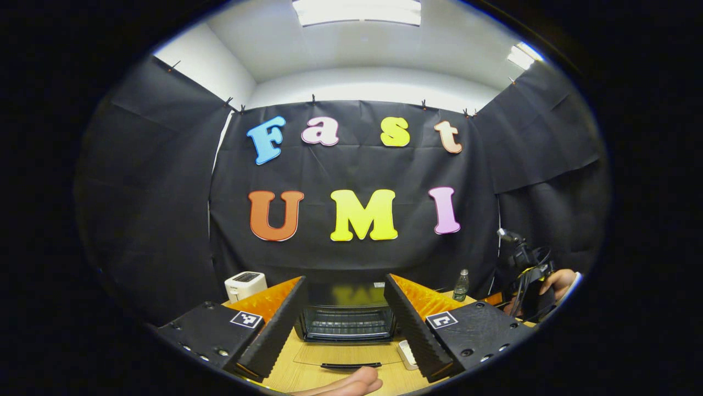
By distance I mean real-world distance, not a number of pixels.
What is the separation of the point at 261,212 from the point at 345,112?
33.58 inches

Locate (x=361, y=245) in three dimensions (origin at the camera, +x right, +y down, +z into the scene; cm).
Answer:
(5.6, 23.5, 82.6)

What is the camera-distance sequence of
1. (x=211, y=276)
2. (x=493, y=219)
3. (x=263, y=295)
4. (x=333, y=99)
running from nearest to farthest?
(x=263, y=295), (x=211, y=276), (x=493, y=219), (x=333, y=99)

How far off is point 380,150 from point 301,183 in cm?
48.9

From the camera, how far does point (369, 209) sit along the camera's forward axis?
0.89 meters

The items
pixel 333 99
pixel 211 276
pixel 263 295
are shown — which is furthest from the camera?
pixel 333 99

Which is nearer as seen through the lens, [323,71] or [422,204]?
[422,204]

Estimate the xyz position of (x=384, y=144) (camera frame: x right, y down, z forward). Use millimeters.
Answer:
(203, -384, 964)

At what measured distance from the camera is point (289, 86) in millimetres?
1141

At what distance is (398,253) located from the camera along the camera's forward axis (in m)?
0.81

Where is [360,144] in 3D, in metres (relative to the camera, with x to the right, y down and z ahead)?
(0.061, -0.372, 0.959)

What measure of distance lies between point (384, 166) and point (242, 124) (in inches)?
39.02

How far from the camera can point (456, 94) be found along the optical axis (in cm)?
110.6

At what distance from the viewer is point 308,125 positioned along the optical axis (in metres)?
0.96

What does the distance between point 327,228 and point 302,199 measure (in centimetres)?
21.2

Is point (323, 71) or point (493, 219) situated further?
point (323, 71)

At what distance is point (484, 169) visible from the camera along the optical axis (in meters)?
0.86

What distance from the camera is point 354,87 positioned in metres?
1.11

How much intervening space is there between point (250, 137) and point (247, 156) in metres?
0.16

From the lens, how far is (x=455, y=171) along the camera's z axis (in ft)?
2.88

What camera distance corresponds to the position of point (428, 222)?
84.0 centimetres

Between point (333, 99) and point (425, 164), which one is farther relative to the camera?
point (333, 99)

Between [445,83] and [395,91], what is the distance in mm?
664
